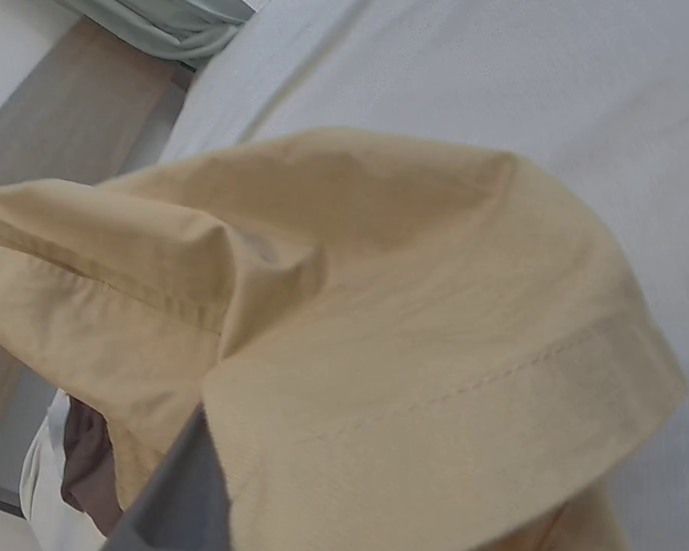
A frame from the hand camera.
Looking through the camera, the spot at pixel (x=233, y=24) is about 108.2 centimetres away.
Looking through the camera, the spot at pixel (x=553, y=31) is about 25.1 centimetres away.
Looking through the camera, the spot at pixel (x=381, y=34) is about 42.4 centimetres away.
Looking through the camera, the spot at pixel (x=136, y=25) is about 96.1 centimetres away.
